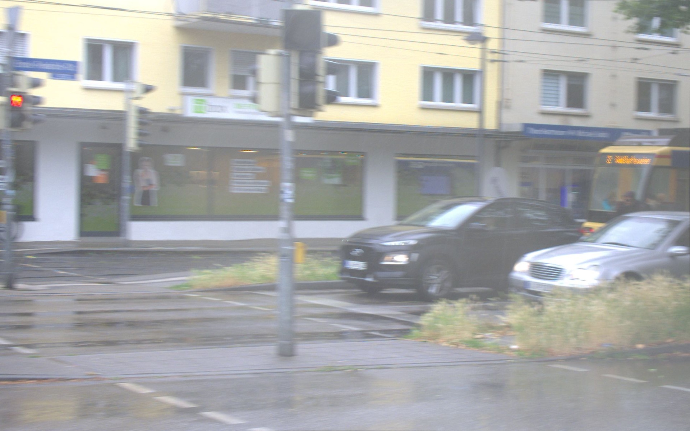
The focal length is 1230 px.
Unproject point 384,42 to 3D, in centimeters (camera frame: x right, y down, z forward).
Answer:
(128, -509, 3745)

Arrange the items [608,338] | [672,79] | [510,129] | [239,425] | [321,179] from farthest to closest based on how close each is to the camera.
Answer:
[672,79] > [510,129] > [321,179] > [608,338] > [239,425]

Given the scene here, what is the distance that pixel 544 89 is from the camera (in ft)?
134

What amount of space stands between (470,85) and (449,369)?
29.0 metres

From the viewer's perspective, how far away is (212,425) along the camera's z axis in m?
8.27

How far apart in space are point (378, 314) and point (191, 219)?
18.8m

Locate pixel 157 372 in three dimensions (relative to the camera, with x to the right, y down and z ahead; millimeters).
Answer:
(-1582, 1369, 10508)

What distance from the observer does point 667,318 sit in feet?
42.4

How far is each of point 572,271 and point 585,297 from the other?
164 centimetres

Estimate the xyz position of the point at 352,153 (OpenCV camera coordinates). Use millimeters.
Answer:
(334, -2007, 42821)

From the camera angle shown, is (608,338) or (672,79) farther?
(672,79)

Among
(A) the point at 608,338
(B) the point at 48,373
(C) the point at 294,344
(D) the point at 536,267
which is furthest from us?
(D) the point at 536,267

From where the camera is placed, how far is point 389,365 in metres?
11.2

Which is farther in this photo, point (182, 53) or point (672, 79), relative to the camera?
point (672, 79)

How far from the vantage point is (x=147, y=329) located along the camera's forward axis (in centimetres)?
1362

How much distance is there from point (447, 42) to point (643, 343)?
2704cm

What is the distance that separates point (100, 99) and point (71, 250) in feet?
19.6

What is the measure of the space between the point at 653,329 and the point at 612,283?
1074 mm

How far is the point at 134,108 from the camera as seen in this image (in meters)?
33.2

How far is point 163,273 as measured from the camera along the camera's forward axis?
22.4 m

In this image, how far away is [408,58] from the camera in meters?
37.9

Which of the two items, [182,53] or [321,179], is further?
[321,179]

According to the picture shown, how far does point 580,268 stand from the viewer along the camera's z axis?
15.7 metres
